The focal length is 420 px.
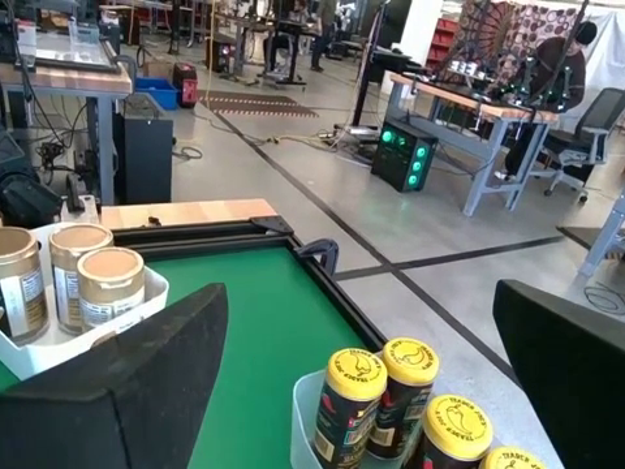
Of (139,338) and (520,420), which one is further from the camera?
(520,420)

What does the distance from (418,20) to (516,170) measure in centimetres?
179.7

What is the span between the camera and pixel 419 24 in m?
4.206

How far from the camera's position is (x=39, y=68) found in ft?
5.336

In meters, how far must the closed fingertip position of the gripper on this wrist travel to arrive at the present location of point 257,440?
0.348

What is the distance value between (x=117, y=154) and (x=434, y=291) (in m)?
1.888

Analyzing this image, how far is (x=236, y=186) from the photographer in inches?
120.35

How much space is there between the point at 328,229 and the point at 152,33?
14.956 ft

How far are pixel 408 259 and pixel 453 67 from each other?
202.1cm

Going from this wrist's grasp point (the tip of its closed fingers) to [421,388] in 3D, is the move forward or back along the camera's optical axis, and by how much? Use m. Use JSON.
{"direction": "forward", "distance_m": 0.249}

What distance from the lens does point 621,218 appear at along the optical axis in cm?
291.8

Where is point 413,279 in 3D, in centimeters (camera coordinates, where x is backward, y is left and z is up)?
(-238.7, -57.4, -25.5)

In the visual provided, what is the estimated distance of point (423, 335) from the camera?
77.11 inches

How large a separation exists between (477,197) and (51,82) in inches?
118.44

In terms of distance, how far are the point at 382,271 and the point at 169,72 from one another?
3.808m

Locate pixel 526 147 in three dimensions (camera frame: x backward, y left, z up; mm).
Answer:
(-3709, -1910, 770)

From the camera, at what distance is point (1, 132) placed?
1.562 ft

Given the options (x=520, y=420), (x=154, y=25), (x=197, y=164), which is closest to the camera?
(x=520, y=420)

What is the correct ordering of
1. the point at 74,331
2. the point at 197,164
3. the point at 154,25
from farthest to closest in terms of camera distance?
1. the point at 154,25
2. the point at 197,164
3. the point at 74,331

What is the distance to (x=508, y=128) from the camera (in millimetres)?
3375

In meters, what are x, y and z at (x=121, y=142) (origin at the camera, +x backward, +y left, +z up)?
(-2.234, 1.006, 0.485)

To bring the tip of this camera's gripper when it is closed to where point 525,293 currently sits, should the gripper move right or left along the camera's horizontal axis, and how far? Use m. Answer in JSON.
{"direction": "right", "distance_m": 0.035}

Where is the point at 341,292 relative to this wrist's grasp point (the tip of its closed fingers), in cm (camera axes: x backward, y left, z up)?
(-50.4, -3.1, -6.6)

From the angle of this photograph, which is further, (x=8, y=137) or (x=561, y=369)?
(x=8, y=137)

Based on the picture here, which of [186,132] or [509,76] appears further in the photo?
[186,132]

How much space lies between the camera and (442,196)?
12.211ft

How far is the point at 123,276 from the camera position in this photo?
0.395 m
